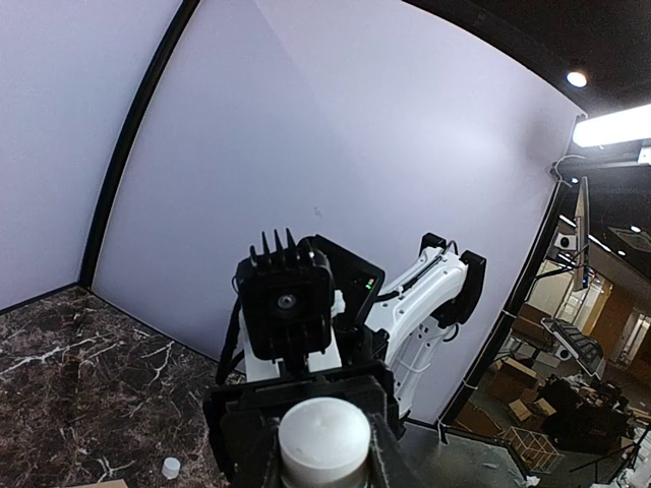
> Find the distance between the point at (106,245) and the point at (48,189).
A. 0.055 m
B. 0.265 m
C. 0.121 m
B
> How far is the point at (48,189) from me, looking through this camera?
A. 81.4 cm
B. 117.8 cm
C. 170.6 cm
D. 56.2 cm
D
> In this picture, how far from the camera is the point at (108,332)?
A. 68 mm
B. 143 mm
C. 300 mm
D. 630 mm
D
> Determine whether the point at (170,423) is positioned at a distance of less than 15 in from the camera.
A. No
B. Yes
A
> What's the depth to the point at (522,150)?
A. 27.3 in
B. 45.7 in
A
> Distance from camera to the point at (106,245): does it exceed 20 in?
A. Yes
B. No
A
